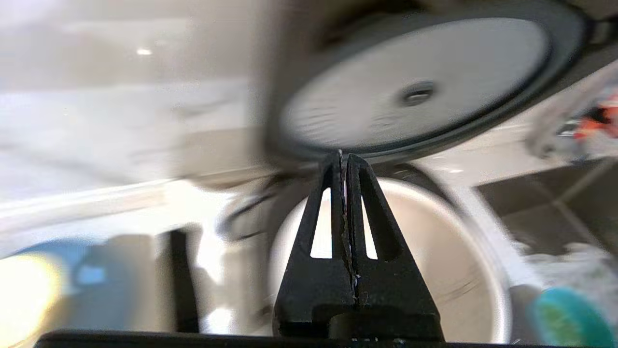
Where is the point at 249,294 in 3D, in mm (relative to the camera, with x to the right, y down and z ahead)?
(-87, 169, 454)

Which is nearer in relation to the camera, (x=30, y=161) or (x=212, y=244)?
(x=30, y=161)

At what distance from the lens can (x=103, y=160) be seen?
16.69 inches

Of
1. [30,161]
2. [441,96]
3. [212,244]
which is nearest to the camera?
[441,96]

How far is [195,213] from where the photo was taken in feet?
1.734

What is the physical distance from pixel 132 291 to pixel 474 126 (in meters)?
0.506

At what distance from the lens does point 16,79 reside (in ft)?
1.035

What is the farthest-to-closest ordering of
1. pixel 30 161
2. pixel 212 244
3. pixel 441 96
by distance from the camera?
pixel 212 244, pixel 30 161, pixel 441 96

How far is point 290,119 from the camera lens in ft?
0.926

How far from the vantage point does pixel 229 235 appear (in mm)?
506

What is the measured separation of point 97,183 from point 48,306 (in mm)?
172

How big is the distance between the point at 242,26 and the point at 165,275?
14.32 inches

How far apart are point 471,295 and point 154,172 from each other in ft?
1.544

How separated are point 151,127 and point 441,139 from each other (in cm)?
37.9

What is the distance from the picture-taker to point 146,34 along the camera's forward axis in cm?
32.8

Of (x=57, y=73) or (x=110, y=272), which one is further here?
(x=110, y=272)

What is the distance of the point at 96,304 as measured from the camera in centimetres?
42.1

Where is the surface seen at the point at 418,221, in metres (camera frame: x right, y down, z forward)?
(0.156, 0.061, 0.445)

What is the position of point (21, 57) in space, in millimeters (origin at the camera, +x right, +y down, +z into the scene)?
(-284, -120, 303)

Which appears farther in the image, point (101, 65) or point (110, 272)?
point (110, 272)

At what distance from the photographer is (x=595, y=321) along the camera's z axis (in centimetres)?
48.0

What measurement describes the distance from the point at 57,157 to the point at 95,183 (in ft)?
0.209

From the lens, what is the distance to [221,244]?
0.500 m
